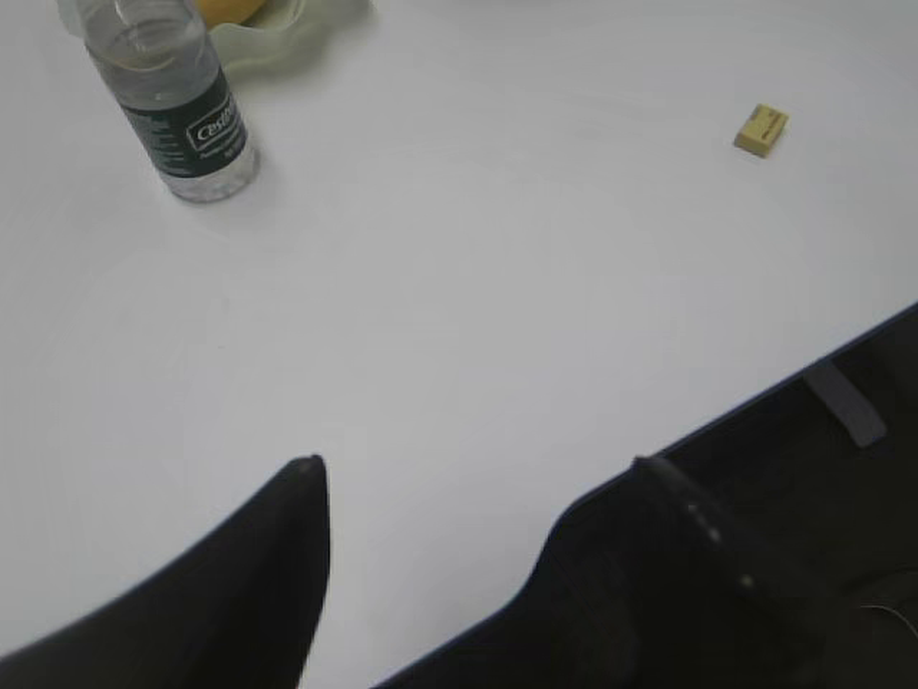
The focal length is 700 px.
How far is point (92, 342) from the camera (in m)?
0.38
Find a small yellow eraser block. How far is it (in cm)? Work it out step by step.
Pixel: (763, 128)
Edge pixels: (748, 151), (773, 110)
Size in the image = √((773 - 748)² + (151 - 110)²) = 48 px
Real size ≈ 3.2 cm
Distance = focal length × real size / size in the image = 700 × 3.2 / 48 = 46.7 cm
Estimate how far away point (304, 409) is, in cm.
35.9
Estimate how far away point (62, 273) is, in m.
0.41
